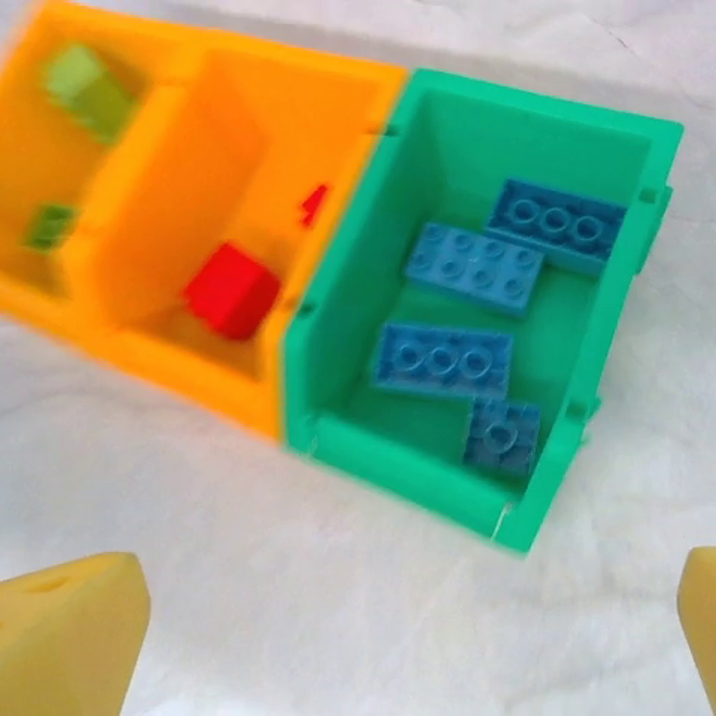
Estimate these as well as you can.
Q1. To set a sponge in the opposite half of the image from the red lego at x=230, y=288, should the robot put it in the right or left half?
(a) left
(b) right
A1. b

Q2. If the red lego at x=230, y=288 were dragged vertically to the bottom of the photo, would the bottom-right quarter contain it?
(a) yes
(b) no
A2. b

